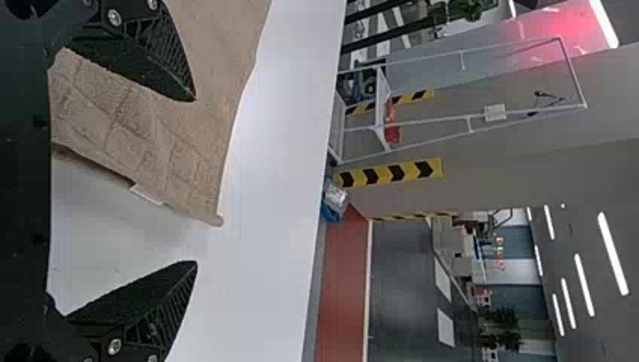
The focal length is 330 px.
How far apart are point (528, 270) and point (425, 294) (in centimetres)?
900.7

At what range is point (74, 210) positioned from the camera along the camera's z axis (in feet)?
0.695

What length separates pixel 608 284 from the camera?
5432mm

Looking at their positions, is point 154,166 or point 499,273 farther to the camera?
point 499,273

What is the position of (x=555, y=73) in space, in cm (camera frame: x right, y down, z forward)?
(148.0, -68.3, 207.7)

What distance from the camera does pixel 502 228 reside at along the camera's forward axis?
1237.9 cm

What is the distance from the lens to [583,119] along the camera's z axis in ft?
6.082

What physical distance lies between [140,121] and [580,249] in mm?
8609

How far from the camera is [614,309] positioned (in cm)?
529.3

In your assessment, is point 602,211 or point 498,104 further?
point 602,211

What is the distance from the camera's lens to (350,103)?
2.832 meters

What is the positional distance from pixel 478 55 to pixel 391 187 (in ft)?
3.882

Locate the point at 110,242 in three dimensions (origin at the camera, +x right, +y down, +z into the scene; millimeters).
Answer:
(-151, 44, 229)

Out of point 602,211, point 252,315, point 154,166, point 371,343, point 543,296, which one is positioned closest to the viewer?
point 154,166

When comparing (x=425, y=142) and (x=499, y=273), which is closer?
(x=425, y=142)

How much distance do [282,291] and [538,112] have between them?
215.5cm

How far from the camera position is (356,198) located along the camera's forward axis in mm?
2660

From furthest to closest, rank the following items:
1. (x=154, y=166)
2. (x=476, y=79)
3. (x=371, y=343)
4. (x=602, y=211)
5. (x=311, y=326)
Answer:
(x=602, y=211) → (x=371, y=343) → (x=476, y=79) → (x=311, y=326) → (x=154, y=166)

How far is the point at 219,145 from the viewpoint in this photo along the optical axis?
0.322 meters

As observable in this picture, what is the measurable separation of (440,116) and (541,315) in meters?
12.895

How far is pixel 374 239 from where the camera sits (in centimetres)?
327.6

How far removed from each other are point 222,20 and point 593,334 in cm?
895.9

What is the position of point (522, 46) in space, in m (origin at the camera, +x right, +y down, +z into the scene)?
(1.277, -0.863, 2.095)
